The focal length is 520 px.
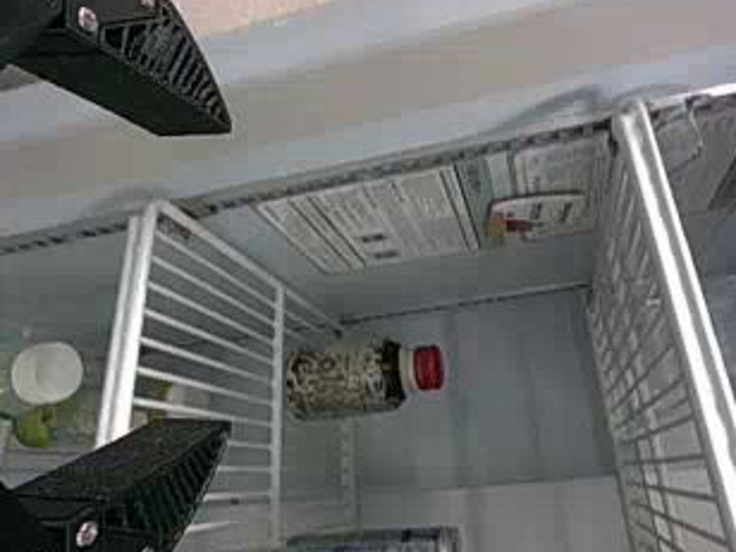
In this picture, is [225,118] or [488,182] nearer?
[225,118]

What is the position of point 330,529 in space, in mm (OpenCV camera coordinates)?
(-34, 240, 497)

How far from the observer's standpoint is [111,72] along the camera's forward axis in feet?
0.44

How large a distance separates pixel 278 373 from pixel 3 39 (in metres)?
0.37

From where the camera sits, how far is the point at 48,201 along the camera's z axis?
35.3 cm

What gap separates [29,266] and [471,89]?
1.235ft

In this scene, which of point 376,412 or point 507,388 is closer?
point 376,412

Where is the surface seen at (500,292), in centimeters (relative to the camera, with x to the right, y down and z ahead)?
(14.0, 1.8, 53.6)

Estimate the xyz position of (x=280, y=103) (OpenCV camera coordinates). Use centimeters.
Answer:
(-4.5, -9.0, 27.6)

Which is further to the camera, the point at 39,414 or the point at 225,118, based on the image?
the point at 39,414

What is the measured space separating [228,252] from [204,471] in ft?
0.86

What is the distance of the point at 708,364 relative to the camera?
0.634 ft

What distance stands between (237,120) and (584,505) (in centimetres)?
44.9

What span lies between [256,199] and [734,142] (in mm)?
307

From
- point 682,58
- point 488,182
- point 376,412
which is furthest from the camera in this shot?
point 376,412

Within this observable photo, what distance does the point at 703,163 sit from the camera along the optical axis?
32.2 centimetres

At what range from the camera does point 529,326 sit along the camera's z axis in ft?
1.83

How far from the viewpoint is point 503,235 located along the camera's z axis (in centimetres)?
41.6

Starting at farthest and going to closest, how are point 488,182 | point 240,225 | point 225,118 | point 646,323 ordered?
point 240,225 > point 488,182 > point 646,323 > point 225,118

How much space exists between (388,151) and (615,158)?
136mm

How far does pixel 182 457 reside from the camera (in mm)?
144

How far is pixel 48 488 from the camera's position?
12.2cm

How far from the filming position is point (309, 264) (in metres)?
0.46
